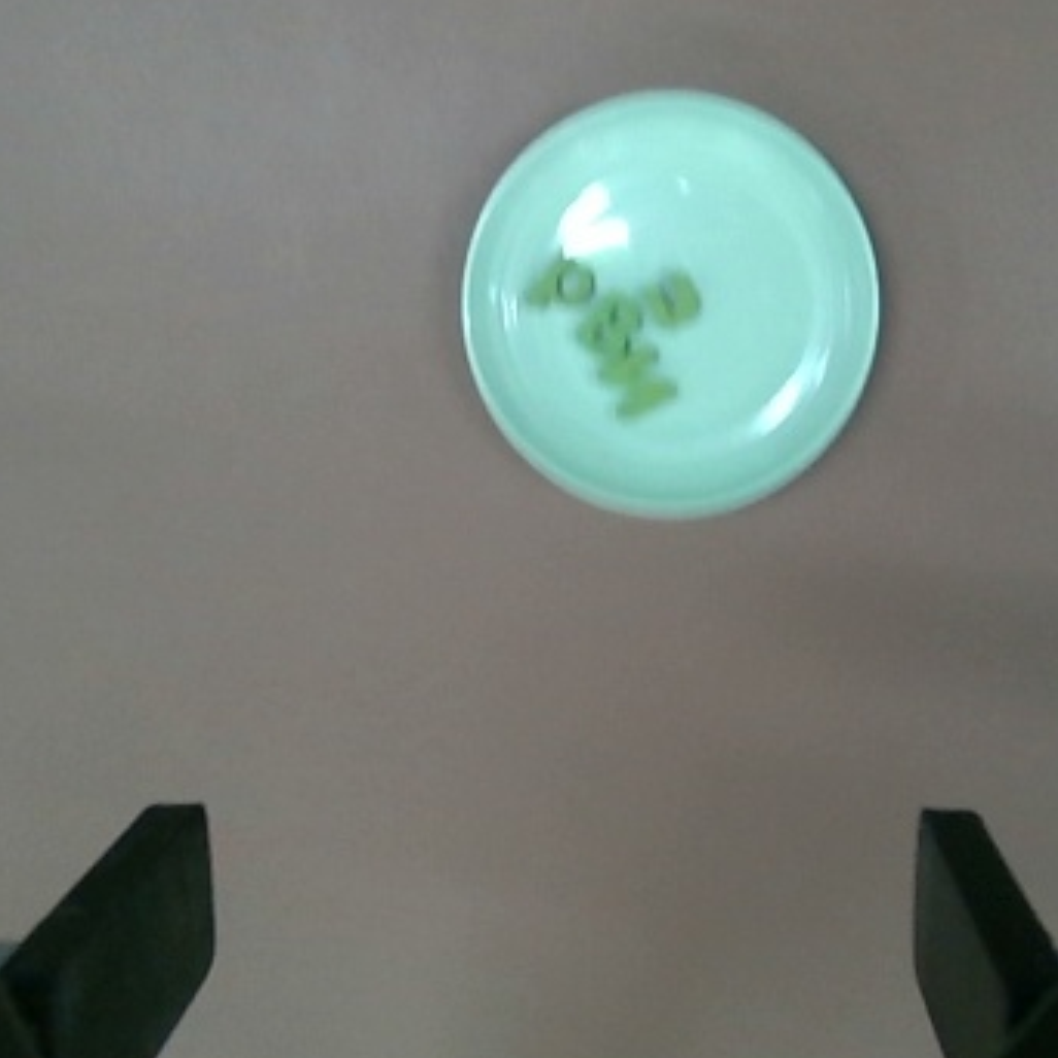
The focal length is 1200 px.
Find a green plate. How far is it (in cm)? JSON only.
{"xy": [790, 252], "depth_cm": 58.4}
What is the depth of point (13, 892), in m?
0.664
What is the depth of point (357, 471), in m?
0.620
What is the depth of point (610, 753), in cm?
63.3
